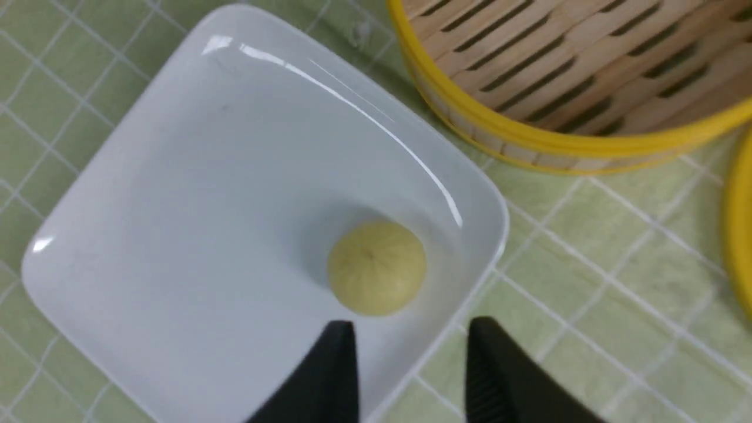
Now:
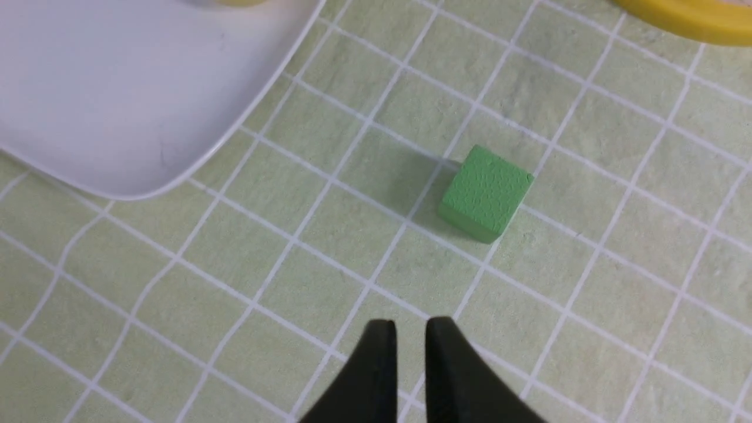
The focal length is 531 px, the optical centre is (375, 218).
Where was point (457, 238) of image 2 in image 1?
out of view
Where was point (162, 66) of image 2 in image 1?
[291, 345]
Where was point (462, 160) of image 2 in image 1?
out of view
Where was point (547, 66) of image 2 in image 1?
[666, 406]
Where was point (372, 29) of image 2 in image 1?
hidden
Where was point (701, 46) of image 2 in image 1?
out of view
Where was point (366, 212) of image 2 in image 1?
out of view
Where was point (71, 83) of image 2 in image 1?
[212, 349]
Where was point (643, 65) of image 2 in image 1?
out of view
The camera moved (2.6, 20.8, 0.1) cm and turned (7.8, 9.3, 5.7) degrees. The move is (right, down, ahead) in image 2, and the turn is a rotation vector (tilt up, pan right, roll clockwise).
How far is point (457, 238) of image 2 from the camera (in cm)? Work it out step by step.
Same point in image 1: out of view, so can't triangulate
Depth ≈ 27.3 cm
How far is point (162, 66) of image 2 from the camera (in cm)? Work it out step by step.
Same point in image 1: (291, 345)
Lens distortion: small
Corrected for the turn = (291, 345) rotated by (-7.8, -9.3, -5.7) degrees = (212, 444)
Shift in y = 444 - 66 = 378 px
Pixels from centre = 444 - 218 = 226 px
Depth = (focal length * move down - pixels from centre * move ahead) / shift = (531 * 20.8 - 226 * 0.1) / 378 = (11044.8 - 22.6) / 378 = 11022.2 / 378 = 29.2 cm
